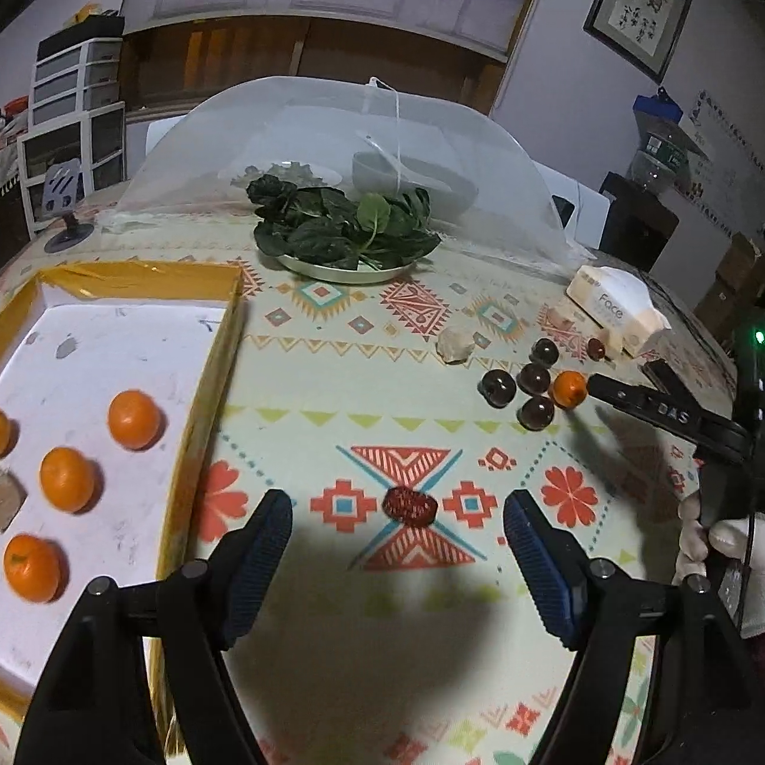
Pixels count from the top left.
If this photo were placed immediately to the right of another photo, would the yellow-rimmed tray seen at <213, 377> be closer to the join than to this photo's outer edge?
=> Yes.
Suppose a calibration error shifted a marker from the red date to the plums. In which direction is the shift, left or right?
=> Right.
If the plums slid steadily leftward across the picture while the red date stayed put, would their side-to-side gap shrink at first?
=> Yes.
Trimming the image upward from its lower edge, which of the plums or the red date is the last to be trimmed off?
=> The plums.
